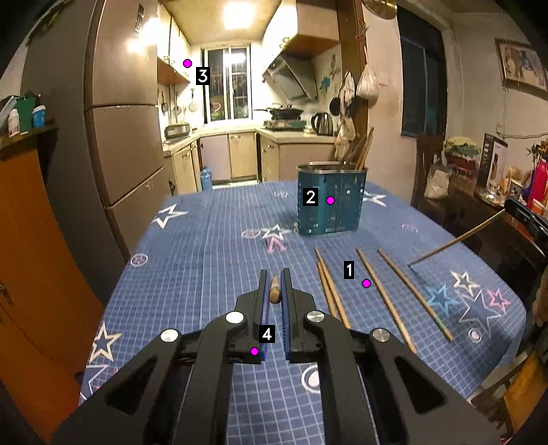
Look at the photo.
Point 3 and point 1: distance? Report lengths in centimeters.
329.4 centimetres
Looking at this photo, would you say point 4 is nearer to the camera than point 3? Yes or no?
Yes
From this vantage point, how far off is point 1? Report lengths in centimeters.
30.9 centimetres
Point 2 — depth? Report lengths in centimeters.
40.6 centimetres
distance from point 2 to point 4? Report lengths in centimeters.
37.3 centimetres
